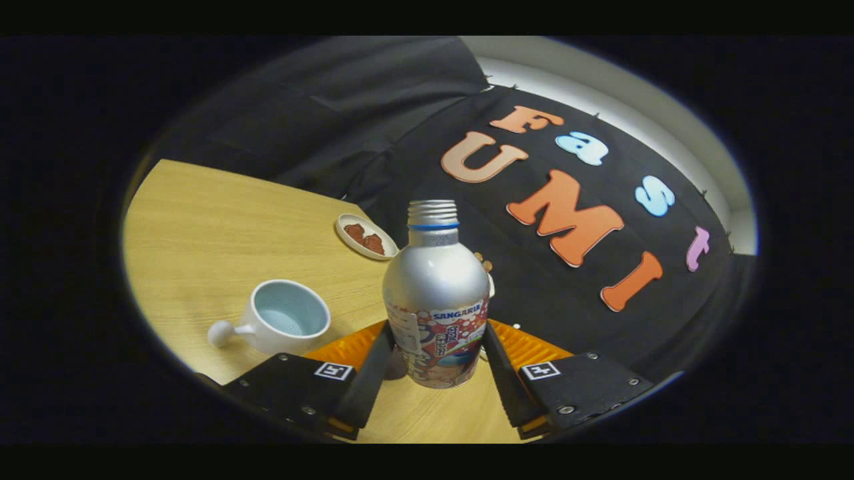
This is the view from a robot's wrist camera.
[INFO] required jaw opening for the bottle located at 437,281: 5.8 cm
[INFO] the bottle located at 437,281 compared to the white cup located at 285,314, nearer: The bottle
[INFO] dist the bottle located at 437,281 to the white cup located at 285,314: 20.5 cm
